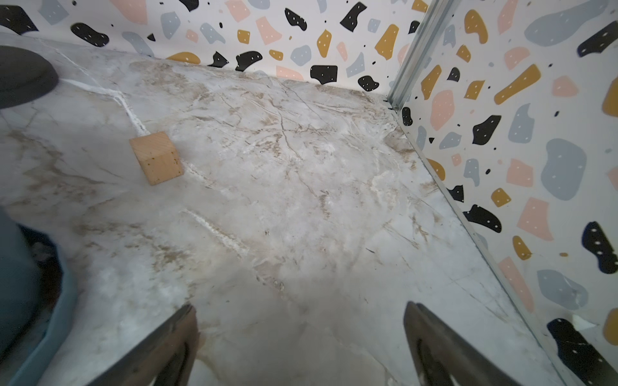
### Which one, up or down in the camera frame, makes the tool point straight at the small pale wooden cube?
up

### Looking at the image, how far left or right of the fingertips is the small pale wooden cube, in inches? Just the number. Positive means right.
-5.1

